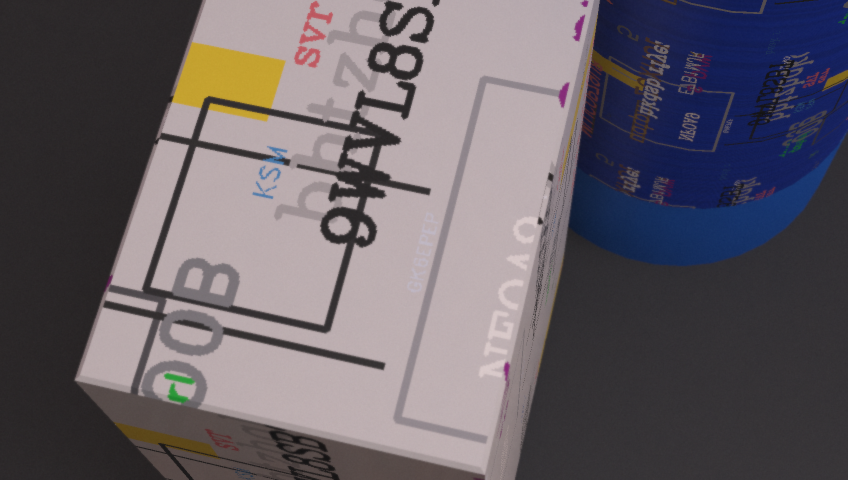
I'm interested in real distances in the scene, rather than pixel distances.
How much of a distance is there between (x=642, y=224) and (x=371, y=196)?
0.156 meters

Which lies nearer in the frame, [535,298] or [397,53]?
[397,53]

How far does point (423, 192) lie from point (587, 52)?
0.164ft

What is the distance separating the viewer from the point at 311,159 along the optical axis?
0.235m

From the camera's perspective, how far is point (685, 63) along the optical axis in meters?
0.294

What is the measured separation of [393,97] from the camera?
238mm

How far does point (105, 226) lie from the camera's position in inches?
16.02

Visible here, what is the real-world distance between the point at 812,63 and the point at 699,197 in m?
0.065

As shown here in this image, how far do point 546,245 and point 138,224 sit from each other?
0.074 meters

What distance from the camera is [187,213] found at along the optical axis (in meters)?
0.232

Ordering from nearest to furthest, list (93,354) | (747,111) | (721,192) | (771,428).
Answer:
(93,354)
(747,111)
(721,192)
(771,428)

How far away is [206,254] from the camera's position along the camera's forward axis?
229 mm

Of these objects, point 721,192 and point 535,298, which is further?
point 721,192

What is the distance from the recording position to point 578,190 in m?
0.376

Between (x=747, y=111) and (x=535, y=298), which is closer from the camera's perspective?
(x=535, y=298)

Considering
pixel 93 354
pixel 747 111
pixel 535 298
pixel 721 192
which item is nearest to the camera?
pixel 93 354

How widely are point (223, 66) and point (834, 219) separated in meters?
0.215

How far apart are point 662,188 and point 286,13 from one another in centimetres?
13.5

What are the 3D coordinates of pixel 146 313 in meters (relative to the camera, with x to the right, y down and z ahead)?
(-0.042, 0.011, 0.226)

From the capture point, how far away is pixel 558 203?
27.7 cm

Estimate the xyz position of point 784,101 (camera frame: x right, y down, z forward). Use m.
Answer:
(0.075, -0.029, 0.308)

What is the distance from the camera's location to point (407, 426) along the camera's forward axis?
218mm

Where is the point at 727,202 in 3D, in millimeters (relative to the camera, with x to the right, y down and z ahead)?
(73, -9, 357)
